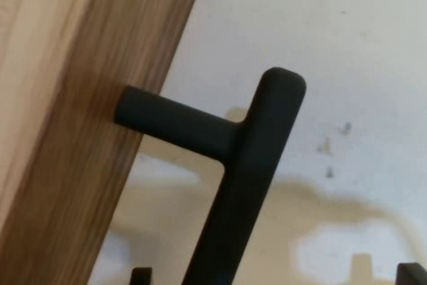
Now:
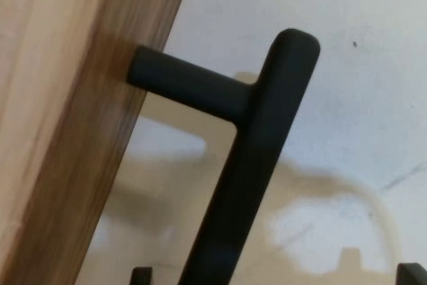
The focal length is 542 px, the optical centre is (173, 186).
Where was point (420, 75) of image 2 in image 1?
out of view
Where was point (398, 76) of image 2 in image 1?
out of view
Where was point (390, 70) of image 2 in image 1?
out of view
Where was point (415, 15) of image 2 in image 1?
out of view
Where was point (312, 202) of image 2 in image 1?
out of view
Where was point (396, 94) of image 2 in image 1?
out of view
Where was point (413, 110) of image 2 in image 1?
out of view
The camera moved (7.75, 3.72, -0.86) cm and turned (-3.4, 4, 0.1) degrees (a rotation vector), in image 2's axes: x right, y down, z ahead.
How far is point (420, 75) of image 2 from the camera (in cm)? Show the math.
Match in image 1: out of view, so can't triangulate
Depth ≈ 23.4 cm
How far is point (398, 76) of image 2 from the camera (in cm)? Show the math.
Match in image 1: out of view, so can't triangulate
Depth ≈ 23.4 cm
